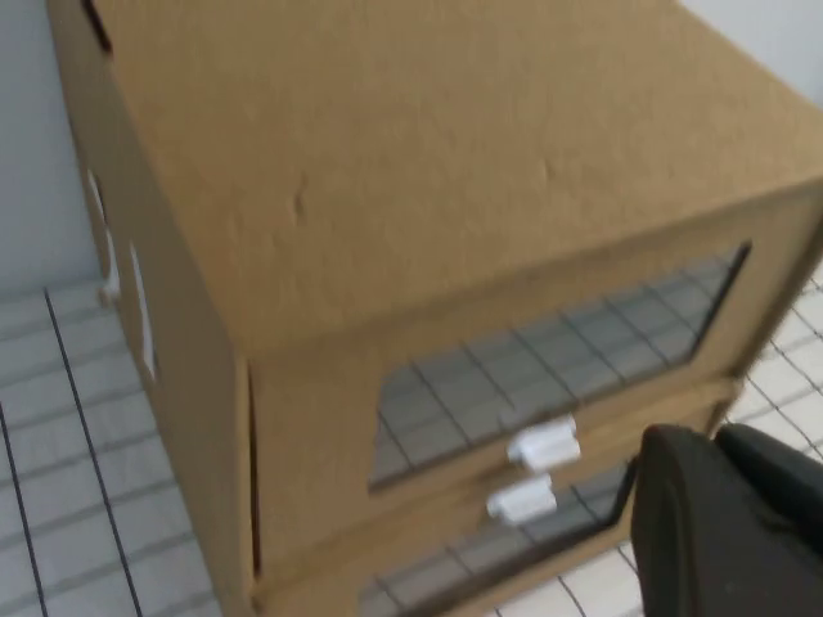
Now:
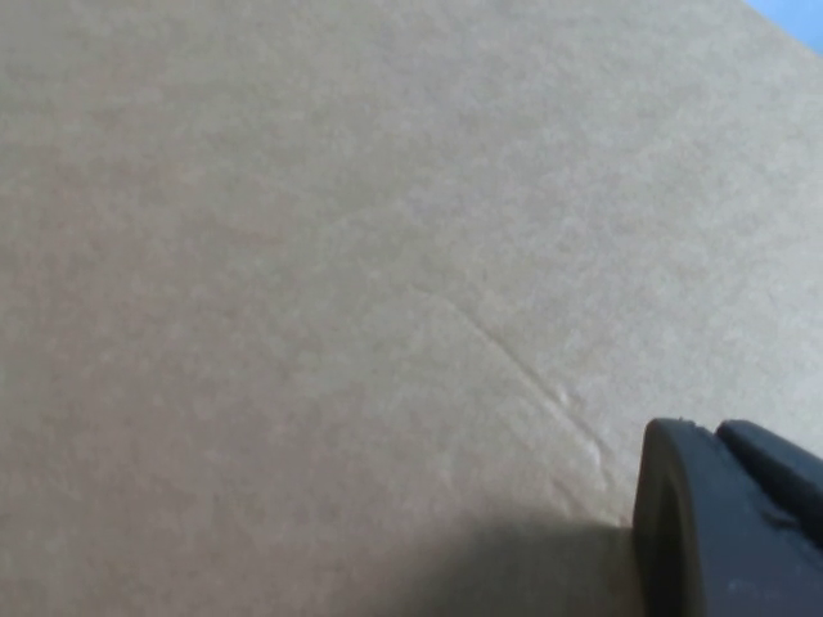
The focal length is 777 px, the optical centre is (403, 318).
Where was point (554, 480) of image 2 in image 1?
[470, 188]
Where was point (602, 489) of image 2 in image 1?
[491, 194]
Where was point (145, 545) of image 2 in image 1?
[302, 172]
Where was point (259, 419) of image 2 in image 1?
[351, 150]
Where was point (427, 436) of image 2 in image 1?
[419, 166]
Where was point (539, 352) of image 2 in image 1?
[482, 152]
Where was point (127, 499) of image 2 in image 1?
[298, 160]
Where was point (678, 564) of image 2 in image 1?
on the gripper
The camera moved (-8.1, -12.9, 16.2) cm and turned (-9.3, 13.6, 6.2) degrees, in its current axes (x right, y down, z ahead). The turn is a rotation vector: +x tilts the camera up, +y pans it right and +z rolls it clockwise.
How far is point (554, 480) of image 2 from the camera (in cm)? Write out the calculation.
In image 1: (470, 188)
Lens distortion: small
Corrected for the turn = (470, 188) rotated by (9.3, -13.6, -6.2) degrees = (261, 54)
Parallax in y = 54 − 480 = -426 px
Pixels from centre = 54 − 318 = -264 px
Depth = (focal length × move down − pixels from centre × move ahead) ÷ parallax = (777 × (-12.9) − (-264) × 16.2) ÷ (-426) = (-10023.3 − (-4276.8)) ÷ (-426) = -5746.5 ÷ (-426) = 13.5 cm
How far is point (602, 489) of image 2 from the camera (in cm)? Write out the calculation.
In image 1: (491, 194)
Lens distortion: small
Corrected for the turn = (491, 194) rotated by (9.3, -13.6, -6.2) degrees = (284, 60)
Parallax in y = 60 − 489 = -429 px
Pixels from centre = 60 − 318 = -258 px
Depth = (focal length × move down − pixels from centre × move ahead) ÷ parallax = (777 × (-12.9) − (-258) × 16.2) ÷ (-429) = (-10023.3 − (-4179.6)) ÷ (-429) = -5843.7 ÷ (-429) = 13.6 cm
